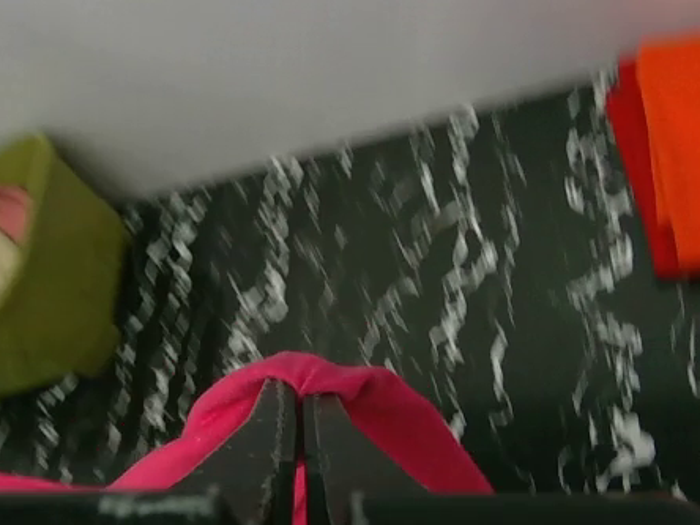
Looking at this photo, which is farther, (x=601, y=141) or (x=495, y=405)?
(x=601, y=141)

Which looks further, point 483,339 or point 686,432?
point 483,339

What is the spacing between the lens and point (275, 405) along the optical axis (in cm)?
11.7

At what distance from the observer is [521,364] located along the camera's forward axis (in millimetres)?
492

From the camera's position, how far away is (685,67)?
20.68 inches

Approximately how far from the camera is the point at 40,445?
26.74 inches

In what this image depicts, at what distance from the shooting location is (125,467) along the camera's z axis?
0.61 metres

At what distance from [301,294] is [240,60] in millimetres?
243

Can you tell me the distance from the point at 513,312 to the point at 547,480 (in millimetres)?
139

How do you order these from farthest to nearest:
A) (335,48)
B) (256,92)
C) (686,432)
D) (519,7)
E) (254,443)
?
(256,92) → (335,48) → (519,7) → (686,432) → (254,443)

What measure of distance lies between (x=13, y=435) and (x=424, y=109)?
0.61m

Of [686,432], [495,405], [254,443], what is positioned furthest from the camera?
[495,405]

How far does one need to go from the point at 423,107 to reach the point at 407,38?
0.291 ft

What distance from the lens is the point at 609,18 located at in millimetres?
568

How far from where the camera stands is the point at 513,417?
1.552ft

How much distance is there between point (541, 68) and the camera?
618 millimetres

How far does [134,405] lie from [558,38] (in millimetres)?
557

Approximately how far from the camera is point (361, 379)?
0.489 feet

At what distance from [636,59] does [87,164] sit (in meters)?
0.63

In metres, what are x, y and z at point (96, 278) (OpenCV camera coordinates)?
(-0.294, 0.018, 0.697)

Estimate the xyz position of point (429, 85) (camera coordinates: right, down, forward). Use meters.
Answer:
(0.079, -0.178, 0.645)

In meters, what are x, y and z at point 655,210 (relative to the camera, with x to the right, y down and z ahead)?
(0.238, -0.040, 0.501)

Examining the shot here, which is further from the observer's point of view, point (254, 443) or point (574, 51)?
point (574, 51)
